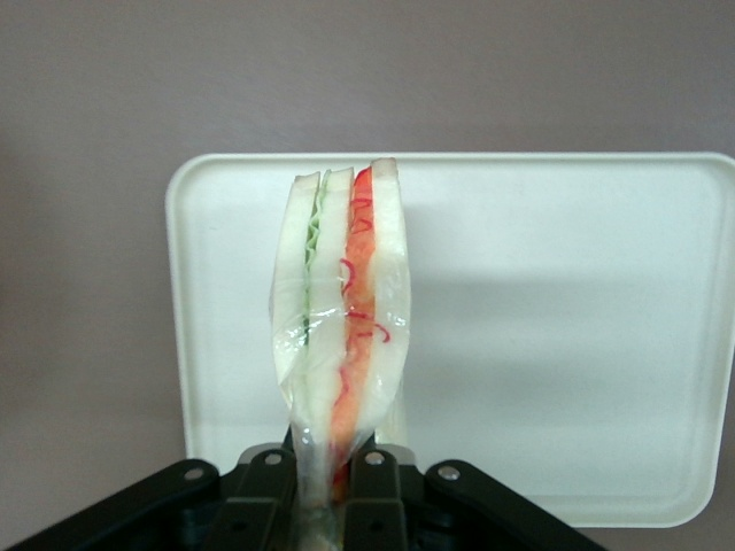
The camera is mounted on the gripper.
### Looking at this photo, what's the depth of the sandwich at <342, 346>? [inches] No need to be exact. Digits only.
5

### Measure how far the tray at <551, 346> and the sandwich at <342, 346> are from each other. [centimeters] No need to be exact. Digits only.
22

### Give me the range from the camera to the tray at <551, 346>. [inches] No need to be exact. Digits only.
12

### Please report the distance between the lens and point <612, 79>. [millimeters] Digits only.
282

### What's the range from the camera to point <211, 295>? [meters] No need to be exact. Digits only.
0.31

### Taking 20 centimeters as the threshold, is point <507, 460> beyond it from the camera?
yes

